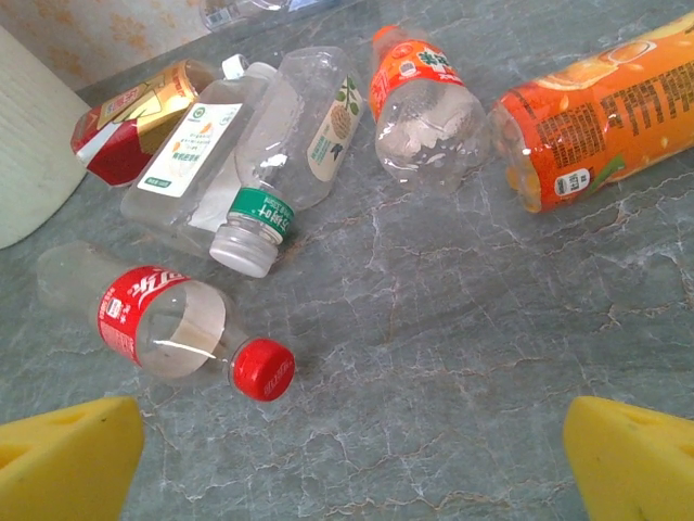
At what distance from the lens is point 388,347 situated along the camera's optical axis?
0.231 meters

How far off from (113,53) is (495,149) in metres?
0.593

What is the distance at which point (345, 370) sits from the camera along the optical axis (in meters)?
0.236

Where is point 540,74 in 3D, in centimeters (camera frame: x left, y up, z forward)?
(-12.4, 12.0, 27.6)

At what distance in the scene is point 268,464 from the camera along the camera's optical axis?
0.229m

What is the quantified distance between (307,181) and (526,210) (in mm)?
135

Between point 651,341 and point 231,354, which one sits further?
point 231,354

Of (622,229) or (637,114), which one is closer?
(637,114)

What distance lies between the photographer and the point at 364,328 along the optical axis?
0.243 m

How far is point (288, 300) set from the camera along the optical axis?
27.7 centimetres

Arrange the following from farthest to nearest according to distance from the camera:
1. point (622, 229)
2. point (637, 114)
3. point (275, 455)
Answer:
point (275, 455) → point (622, 229) → point (637, 114)

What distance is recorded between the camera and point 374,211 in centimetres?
28.1

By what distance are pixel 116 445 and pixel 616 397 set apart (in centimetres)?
18.5

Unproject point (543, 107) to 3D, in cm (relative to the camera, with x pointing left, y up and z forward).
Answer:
(-8.4, 6.5, 18.3)

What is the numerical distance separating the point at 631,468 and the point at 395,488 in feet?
0.476

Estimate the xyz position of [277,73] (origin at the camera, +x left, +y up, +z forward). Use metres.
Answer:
(0.054, 0.132, 0.304)

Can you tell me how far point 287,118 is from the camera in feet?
0.910

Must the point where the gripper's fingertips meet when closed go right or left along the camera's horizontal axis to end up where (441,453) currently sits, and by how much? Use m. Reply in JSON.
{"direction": "right", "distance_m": 0.042}

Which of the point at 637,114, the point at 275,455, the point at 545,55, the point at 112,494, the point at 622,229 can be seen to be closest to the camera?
the point at 112,494

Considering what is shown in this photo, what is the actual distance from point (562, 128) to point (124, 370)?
32.2 cm

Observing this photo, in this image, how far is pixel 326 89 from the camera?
283mm

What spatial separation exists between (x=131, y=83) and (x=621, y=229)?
24.27 inches

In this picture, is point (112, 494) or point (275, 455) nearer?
point (112, 494)

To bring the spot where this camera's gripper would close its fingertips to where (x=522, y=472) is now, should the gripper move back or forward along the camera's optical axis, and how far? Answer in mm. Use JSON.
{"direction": "forward", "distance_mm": 85}

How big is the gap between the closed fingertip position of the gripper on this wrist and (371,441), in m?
0.132

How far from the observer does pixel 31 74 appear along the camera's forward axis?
1.517 ft

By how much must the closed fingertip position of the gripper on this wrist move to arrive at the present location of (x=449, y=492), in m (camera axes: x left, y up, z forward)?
(-0.043, -0.069, 0.093)
